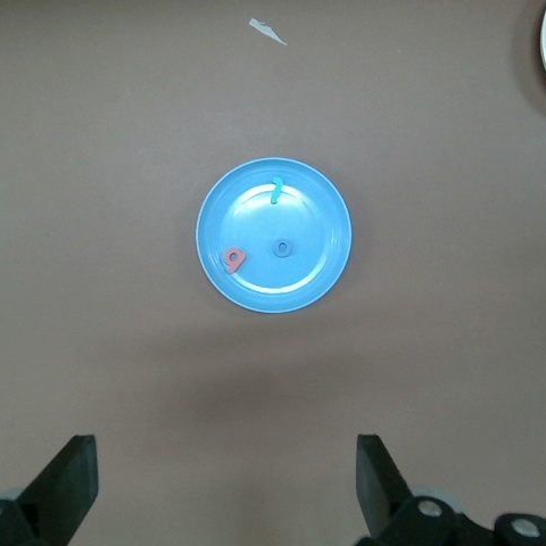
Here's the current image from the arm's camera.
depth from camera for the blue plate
57.8 cm

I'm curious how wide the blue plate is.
19.8 cm

